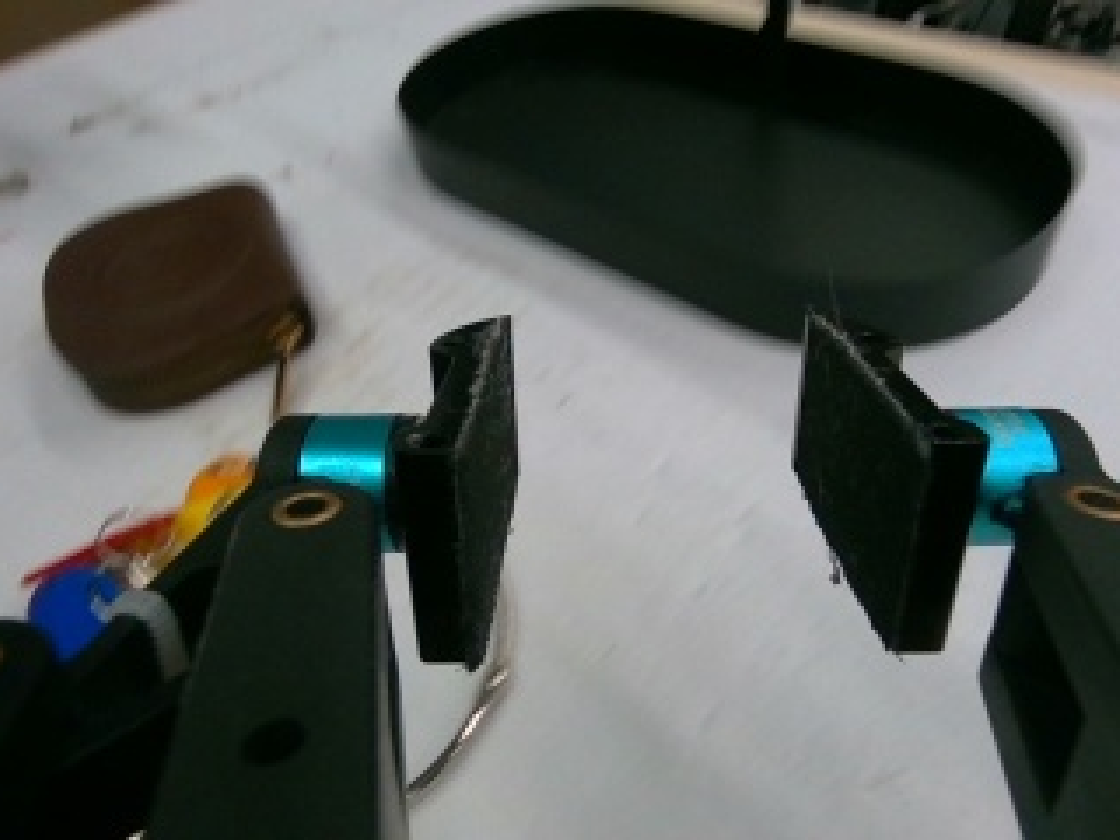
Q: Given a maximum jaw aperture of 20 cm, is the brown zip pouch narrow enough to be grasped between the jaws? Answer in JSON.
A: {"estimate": true}
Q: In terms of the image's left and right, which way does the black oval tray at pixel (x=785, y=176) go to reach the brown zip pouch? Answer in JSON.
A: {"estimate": "left"}
